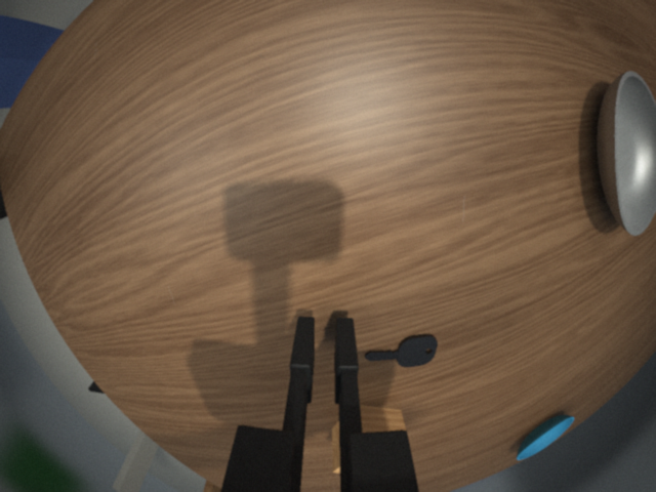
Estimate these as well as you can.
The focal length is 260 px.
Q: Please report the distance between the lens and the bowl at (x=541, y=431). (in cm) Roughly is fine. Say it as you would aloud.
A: seventeen centimetres
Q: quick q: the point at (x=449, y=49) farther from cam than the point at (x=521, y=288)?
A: no
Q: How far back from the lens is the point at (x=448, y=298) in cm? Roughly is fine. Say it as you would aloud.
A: twelve centimetres
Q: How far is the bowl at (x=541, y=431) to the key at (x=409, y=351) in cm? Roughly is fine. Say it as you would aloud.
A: twenty-seven centimetres
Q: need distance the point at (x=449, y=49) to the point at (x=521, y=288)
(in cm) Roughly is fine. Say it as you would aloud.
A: thirteen centimetres
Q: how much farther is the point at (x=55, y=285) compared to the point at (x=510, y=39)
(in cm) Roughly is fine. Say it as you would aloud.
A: five centimetres
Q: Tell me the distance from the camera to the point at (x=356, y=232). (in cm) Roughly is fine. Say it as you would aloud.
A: eleven centimetres
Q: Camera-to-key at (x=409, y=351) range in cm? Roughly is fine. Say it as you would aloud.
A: thirteen centimetres
